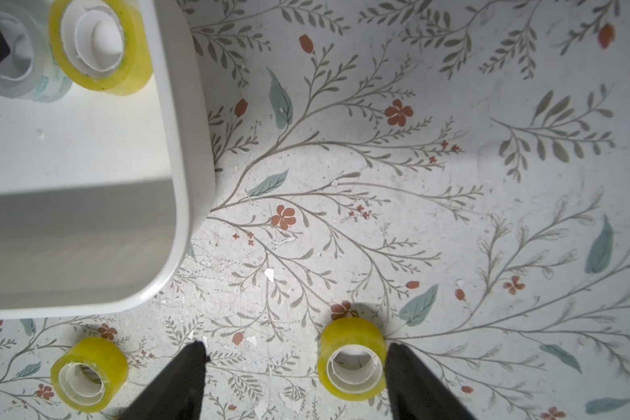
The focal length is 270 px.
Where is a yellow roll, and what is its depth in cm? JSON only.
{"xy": [84, 394], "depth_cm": 21.0}
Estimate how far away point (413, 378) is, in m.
0.076
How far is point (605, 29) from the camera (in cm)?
14.2
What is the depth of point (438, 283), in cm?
18.1
